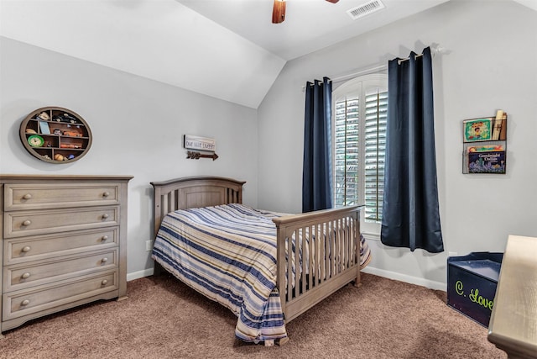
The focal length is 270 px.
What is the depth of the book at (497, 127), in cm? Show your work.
Edge pixels: (500, 109), (495, 140)
Real size ~ 26.4 cm
Size in the image = sqrt((500 - 495)**2 + (140 - 109)**2) = 31 px
Distance = focal length * real size / size in the image = 270 * 26.4 / 31 = 229.9 cm
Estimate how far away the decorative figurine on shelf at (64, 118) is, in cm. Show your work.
Edge pixels: (52, 116), (76, 118)
Real size ~ 21.7 cm
Size in the image = sqrt((76 - 52)**2 + (118 - 116)**2) = 24 px
Distance = focal length * real size / size in the image = 270 * 21.7 / 24 = 244.1 cm
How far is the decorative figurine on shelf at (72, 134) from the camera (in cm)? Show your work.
Edge pixels: (62, 133), (82, 135)
Real size ~ 18.2 cm
Size in the image = sqrt((82 - 62)**2 + (135 - 133)**2) = 20 px
Distance = focal length * real size / size in the image = 270 * 18.2 / 20 = 245.7 cm
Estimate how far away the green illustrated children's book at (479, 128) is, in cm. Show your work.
Edge pixels: (462, 129), (492, 129)
Real size ~ 26.2 cm
Size in the image = 492 - 462 = 30 px
Distance = focal length * real size / size in the image = 270 * 26.2 / 30 = 235.8 cm
